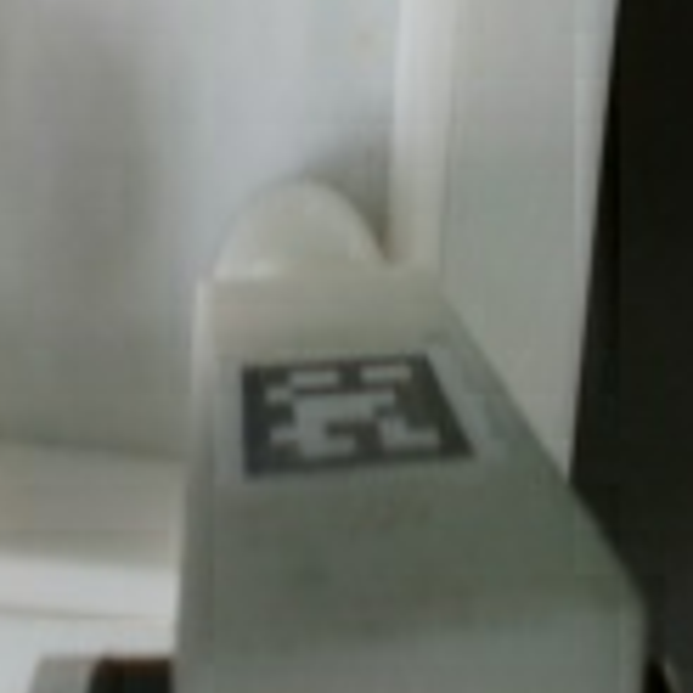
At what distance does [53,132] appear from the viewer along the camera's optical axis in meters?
0.14

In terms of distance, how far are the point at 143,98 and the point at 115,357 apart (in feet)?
0.08

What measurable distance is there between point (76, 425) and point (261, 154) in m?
0.04

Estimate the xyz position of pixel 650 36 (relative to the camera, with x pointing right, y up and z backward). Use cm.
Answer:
(5.2, 3.0, -15.3)

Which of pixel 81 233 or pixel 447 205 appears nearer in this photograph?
pixel 447 205

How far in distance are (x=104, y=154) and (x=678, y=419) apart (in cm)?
10.6

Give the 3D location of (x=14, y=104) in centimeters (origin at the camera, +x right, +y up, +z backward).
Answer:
(-5.5, 2.2, -14.3)

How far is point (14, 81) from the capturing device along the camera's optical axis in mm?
143

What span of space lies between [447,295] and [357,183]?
2.8 centimetres

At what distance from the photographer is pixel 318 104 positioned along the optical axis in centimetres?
14.9

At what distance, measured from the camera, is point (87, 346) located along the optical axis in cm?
15.1

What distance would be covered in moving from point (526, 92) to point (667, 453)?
0.06 meters

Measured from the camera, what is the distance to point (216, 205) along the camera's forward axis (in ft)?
0.49

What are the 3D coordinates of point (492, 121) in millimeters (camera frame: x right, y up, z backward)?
(21, 18, -125)

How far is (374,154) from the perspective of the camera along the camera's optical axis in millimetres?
151

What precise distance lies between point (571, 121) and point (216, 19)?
2.28 inches

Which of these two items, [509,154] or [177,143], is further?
[177,143]

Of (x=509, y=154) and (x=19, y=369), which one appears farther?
(x=19, y=369)

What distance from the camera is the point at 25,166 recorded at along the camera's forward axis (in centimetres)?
14.5

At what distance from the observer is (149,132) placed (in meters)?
0.15

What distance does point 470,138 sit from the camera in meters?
0.12
